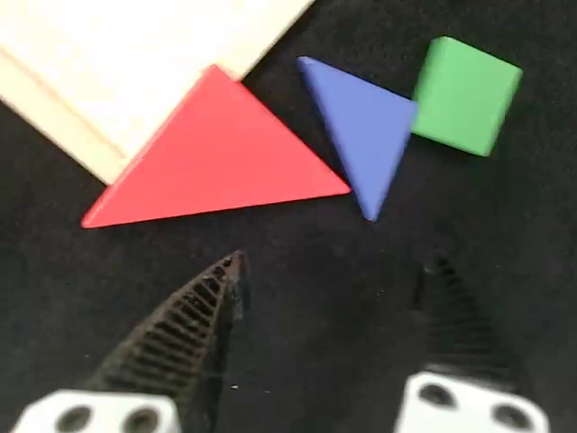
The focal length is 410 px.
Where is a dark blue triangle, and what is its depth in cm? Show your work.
Location: (367, 117)
Endpoints: (332, 141), (415, 105)
Size in the image = √((415 − 332)² + (141 − 105)²) = 90 px
Actual size ≈ 3.5 cm
Distance from the camera = focal length × actual size ÷ size in the image = 410 × 3.5 ÷ 90 = 15.9 cm
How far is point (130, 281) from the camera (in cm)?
16.0
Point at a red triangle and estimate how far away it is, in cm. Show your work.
Location: (221, 153)
Endpoints: (199, 81), (216, 209)
Size in the image = √((216 − 199)² + (209 − 81)²) = 129 px
Actual size ≈ 4.3 cm
Distance from the camera = focal length × actual size ÷ size in the image = 410 × 4.3 ÷ 129 = 13.7 cm
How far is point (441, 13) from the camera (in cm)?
16.0
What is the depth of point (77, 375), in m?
0.165
